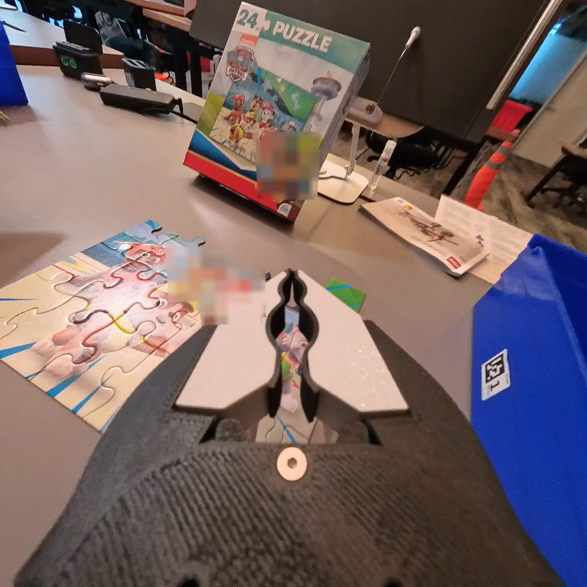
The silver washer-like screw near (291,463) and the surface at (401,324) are 0.249 meters apart.
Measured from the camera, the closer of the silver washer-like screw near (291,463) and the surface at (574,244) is the silver washer-like screw near (291,463).
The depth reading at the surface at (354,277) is 0.308 meters.
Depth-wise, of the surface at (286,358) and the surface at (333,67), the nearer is the surface at (286,358).
